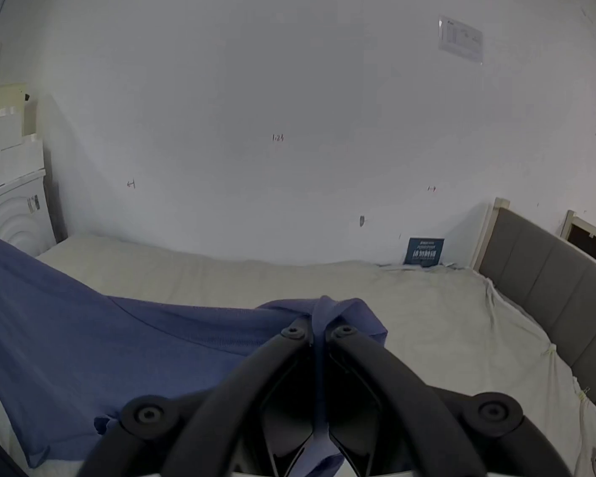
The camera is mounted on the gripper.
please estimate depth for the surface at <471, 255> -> Estimated at 0.96 m.
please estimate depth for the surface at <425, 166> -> Estimated at 0.80 m.
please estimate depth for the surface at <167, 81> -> Estimated at 0.68 m.
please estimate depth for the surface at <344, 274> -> Estimated at 0.86 m.
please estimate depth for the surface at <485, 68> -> Estimated at 0.59 m.
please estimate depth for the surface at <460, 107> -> Estimated at 0.68 m.
